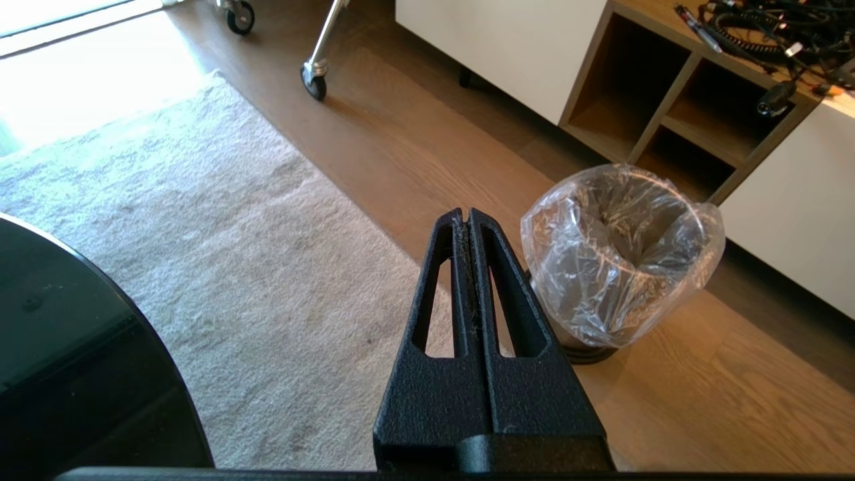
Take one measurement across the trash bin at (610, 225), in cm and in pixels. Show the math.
Real size ≈ 24.5 cm
Opposite edges: (580, 172), (662, 317)
Apparent size = √((662 - 580)² + (317 - 172)²) = 167 px
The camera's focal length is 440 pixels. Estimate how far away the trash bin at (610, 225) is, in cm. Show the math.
Distance = focal length · real size / apparent size = 440 · 24.5 / 167 = 64.6 cm
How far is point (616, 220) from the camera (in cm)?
71.1
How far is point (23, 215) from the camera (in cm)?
94.1
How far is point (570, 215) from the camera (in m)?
0.632
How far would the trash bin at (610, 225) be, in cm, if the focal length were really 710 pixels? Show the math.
Distance = focal length · real size / apparent size = 710 · 24.5 / 167 = 104.2 cm
